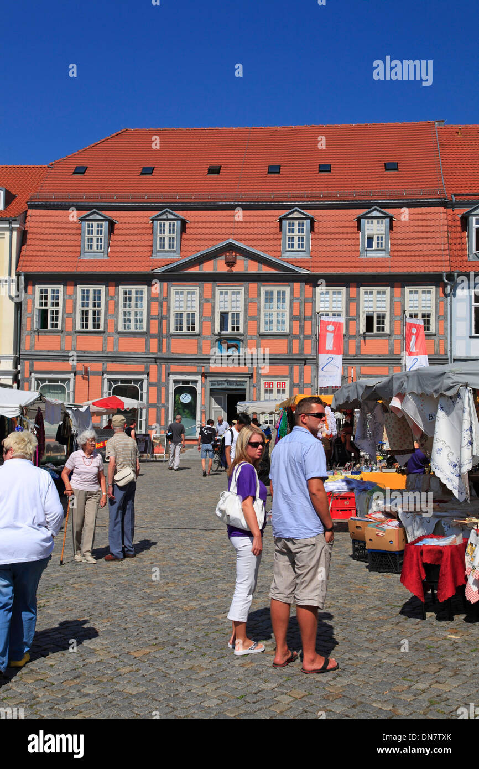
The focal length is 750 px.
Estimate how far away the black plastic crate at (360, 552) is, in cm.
961.7
